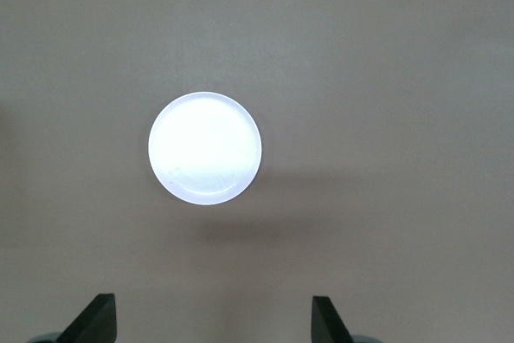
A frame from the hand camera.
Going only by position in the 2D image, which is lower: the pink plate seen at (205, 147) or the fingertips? the fingertips
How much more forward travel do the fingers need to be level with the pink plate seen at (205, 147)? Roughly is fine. 41 centimeters
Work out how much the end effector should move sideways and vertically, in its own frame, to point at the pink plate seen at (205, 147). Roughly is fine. 4 centimeters left, then 7 centimeters up
